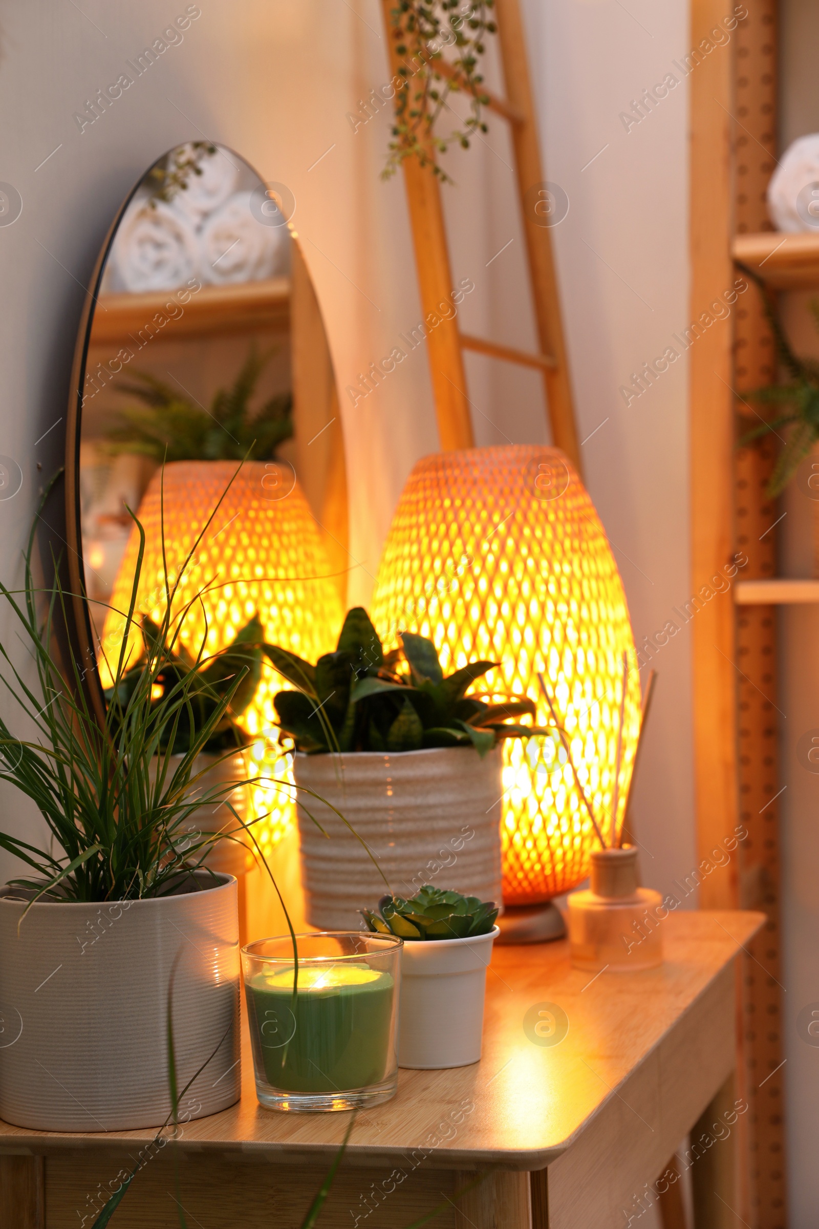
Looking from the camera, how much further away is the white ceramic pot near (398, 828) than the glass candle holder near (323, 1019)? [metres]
approximately 0.19 m

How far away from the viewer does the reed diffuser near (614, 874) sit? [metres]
approximately 1.24 m

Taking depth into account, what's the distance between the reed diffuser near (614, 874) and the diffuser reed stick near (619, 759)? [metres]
approximately 0.09 m

